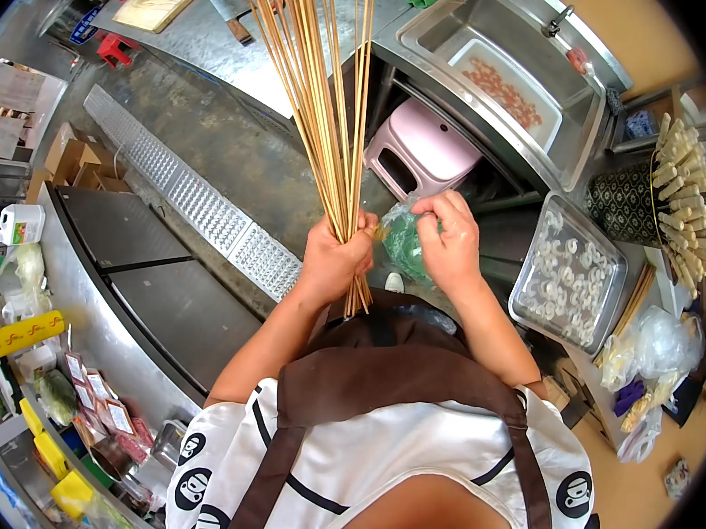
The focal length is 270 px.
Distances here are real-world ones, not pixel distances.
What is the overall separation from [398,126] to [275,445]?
2.826ft

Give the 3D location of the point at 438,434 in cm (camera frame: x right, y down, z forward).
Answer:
(7.2, 13.7, 18.2)

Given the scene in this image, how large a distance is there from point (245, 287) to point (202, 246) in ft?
1.111

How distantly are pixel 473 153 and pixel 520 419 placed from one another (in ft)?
2.710

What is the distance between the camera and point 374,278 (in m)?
1.351

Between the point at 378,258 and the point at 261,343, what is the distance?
1054 mm

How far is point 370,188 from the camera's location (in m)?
1.285

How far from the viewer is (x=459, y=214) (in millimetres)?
267

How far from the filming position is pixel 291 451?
6.80 inches

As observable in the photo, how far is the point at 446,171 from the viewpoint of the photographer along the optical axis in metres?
0.798

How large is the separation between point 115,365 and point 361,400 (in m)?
0.825

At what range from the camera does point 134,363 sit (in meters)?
0.538

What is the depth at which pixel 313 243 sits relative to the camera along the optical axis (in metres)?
0.287

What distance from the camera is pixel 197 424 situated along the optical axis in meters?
0.226

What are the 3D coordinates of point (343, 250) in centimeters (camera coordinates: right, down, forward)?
(-1.0, -1.4, 27.5)

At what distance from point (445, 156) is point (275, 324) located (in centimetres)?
75.2

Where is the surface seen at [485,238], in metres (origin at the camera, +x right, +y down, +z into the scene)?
(0.455, -0.090, 0.857)

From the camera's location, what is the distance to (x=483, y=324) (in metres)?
0.289
